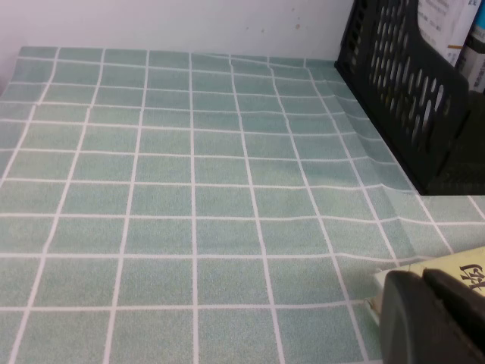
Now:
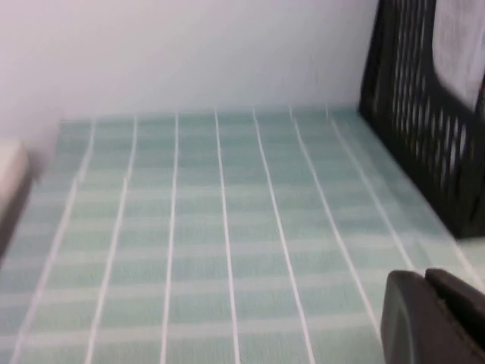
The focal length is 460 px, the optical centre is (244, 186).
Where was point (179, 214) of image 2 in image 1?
[144, 148]
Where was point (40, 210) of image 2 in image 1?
out of view
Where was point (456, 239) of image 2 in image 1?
[421, 192]
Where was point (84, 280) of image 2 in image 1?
[38, 203]
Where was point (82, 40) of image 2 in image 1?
out of view
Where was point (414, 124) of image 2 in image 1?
[391, 81]
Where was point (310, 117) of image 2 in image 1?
[287, 67]
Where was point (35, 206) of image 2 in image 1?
out of view
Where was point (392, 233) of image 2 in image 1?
[359, 182]
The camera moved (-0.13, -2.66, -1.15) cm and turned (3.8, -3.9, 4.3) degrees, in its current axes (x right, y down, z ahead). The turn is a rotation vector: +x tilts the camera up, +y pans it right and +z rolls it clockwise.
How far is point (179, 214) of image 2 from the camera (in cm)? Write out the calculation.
Same point in image 1: (144, 148)
Lens distortion: small
Corrected for the turn = (144, 148) rotated by (-3.8, 3.9, -4.3) degrees = (175, 185)
Parallax in y = 185 - 214 = -29 px
Pixels from centre = 185 - 186 = -1 px
Depth = (focal length · move down - pixels from centre · move ahead) / parallax = (460 · (-2.66) - (-1) · (-1.15)) / (-29) = (-1223.6 - 1.15) / (-29) = -1224.75 / (-29) = 42.2 cm
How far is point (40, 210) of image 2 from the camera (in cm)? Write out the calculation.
Same point in image 1: out of view, so can't triangulate
Depth ≈ 42.1 cm
